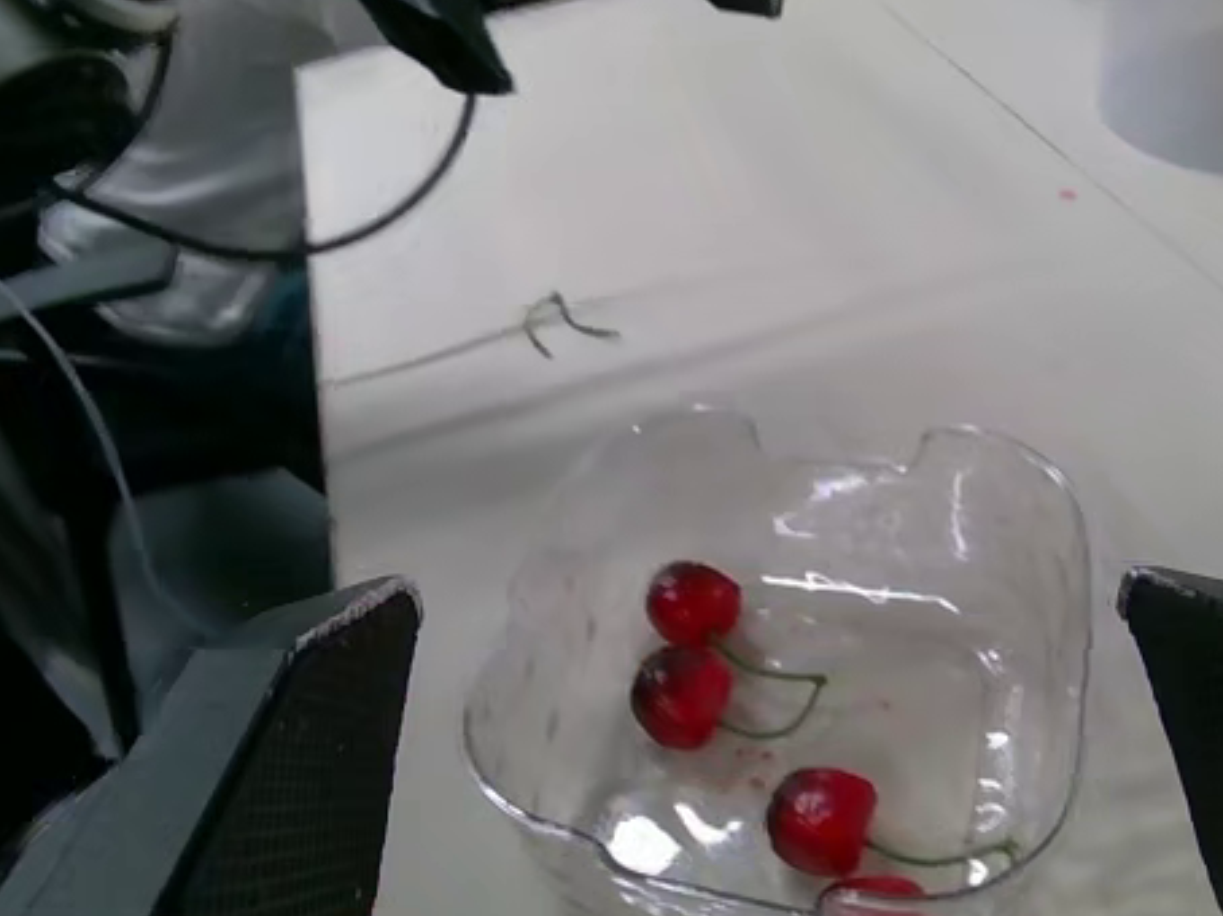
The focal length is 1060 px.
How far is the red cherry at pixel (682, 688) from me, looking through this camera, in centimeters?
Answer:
approx. 33.0 centimeters
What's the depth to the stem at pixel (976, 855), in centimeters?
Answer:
approx. 30.1 centimeters
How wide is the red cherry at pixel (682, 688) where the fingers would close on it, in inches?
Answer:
approx. 1.2 inches
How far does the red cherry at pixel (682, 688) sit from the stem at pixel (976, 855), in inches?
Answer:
approx. 3.9 inches
